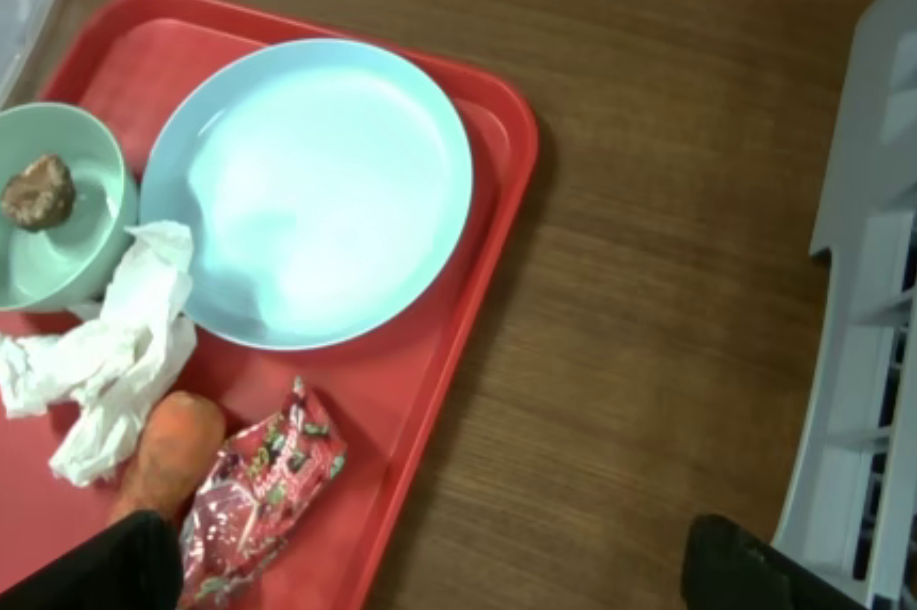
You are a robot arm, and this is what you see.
Teleop check — nudging the hand 10 centimetres forward, would it still be short of the wrapper? (Y/N)
=> Y.
left or right of the jaws: the large pale-blue plate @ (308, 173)
=> Left.
Is the wrapper leftward or rightward of the gripper?
=> Left.
Along the approach vector, what's the offset from the TCP to the carrot? Round it. Write numbers in words.
=> Twenty centimetres.
Please report the left/right offset of the carrot from the gripper. Round it. Write numbers in words.
=> Left by twelve centimetres.
If the hand keeps moving straight where it points, how far until the fingertips are level with the large pale-blue plate? Round it. Write numbers in words.
=> Thirty-two centimetres.
